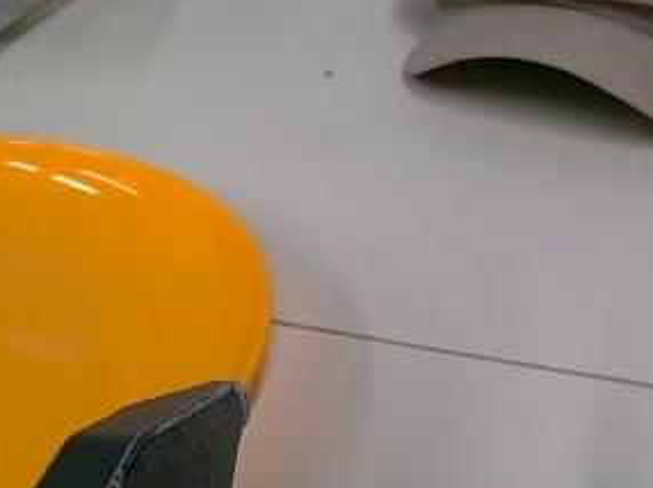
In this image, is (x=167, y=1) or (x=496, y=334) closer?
(x=496, y=334)

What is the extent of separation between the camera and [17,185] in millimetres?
304

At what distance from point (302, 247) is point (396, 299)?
0.140 feet

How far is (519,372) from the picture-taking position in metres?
0.25

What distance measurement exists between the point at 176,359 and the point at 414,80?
0.821ft

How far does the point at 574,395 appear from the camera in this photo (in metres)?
0.24

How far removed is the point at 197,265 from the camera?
26.8cm

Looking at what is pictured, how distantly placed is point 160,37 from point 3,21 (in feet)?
0.26

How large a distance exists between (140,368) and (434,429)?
0.08 metres

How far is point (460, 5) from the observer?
0.43m

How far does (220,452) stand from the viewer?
0.306 ft

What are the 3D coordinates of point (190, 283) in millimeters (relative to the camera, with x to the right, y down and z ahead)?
(-38, 12, 263)

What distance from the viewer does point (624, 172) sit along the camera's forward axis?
0.37m

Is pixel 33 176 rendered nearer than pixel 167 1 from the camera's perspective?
Yes

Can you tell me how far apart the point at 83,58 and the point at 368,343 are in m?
0.27

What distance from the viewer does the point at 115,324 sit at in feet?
0.83

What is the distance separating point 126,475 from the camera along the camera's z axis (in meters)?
0.07

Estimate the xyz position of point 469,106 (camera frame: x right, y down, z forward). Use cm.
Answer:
(6.6, -6.3, 42.1)

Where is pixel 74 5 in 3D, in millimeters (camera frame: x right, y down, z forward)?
(-134, -126, 517)

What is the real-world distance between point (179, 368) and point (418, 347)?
2.73 inches
